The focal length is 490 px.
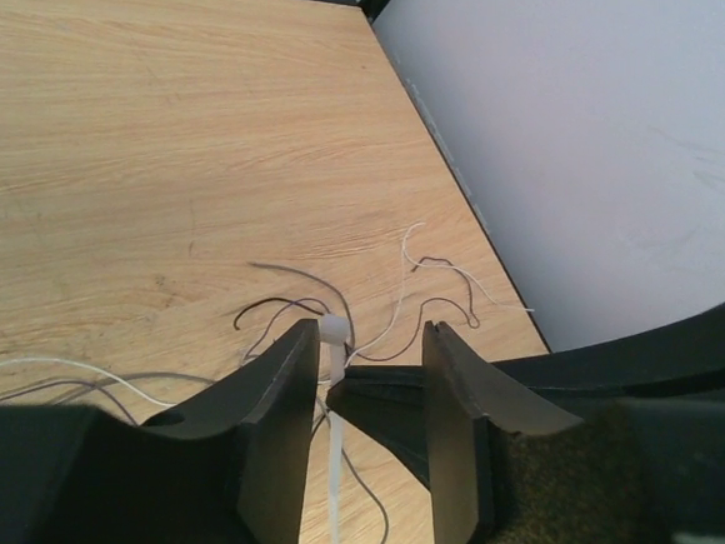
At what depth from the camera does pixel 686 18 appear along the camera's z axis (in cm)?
52.9

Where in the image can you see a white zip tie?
[333,353]

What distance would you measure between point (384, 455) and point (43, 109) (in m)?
0.434

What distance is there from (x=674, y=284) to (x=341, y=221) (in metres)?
0.422

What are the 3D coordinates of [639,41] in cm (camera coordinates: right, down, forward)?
(32.5, -27.0, 56.7)

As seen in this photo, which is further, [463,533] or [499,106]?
[499,106]

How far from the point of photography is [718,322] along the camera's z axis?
132 millimetres

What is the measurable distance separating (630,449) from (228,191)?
489 mm

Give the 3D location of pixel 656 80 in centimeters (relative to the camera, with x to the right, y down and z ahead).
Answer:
(34.3, -22.3, 56.2)

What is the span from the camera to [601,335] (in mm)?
684

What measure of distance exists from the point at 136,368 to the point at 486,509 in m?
0.370

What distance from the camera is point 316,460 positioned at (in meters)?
0.426

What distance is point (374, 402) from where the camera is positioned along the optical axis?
0.155m

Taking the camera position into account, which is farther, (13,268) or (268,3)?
(268,3)

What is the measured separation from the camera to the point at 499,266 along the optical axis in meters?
0.686

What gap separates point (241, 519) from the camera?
65 mm

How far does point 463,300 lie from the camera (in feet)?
2.018

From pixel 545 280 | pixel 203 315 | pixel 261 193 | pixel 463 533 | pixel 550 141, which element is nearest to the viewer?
pixel 463 533
